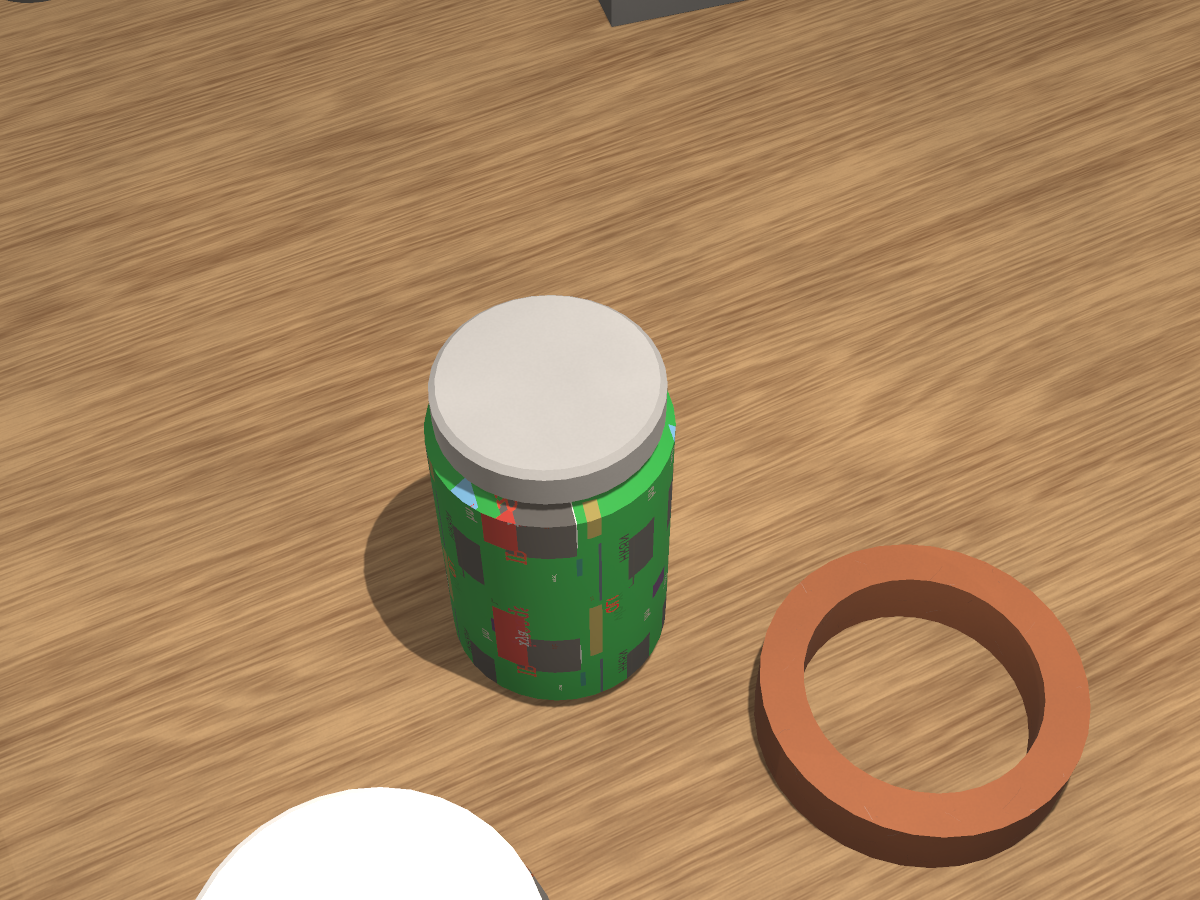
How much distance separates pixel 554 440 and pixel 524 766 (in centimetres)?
13.3

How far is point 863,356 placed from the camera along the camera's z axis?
23.40 inches

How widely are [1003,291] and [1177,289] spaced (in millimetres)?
70

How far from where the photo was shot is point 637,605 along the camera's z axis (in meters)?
0.472

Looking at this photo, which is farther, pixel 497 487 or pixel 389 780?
pixel 389 780

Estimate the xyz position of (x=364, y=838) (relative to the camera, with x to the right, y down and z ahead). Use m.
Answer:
(-0.053, 0.087, 0.339)

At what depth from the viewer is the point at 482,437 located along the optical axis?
41.1 cm

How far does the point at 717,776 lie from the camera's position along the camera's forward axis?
48.9cm

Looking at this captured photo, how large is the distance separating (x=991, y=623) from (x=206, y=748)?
26.2cm

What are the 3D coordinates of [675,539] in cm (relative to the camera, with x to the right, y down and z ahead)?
(2.7, 3.2, 54.4)

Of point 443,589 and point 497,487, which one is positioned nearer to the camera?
point 497,487

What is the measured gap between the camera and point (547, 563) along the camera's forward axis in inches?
17.01

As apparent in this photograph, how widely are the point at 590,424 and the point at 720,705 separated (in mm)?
136

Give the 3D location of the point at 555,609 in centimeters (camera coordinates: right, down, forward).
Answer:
(-1.3, 4.8, 45.3)

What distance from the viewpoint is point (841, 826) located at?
1.530 ft

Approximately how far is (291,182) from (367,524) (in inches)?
7.27

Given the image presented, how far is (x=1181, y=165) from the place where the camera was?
25.91 inches

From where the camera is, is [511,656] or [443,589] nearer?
[511,656]

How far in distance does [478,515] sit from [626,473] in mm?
43

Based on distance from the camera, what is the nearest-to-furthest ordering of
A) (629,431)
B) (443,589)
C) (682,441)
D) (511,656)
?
(629,431)
(511,656)
(443,589)
(682,441)

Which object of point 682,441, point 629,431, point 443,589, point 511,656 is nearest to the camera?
point 629,431

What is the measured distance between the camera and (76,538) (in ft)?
1.790

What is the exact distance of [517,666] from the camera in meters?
0.485
